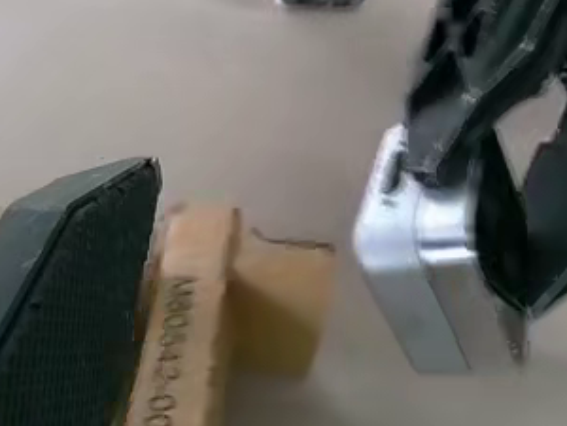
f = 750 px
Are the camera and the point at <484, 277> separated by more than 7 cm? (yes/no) Yes
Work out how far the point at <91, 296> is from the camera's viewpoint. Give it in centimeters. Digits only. 8.2
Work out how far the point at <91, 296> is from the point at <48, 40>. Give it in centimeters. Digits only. 24.0
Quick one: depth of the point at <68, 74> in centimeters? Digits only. 28.6
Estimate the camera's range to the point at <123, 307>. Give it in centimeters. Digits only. 9.2
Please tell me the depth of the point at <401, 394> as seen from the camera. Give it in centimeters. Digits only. 21.0
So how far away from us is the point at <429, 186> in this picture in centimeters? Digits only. 13.5
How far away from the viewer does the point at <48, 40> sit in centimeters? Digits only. 29.7
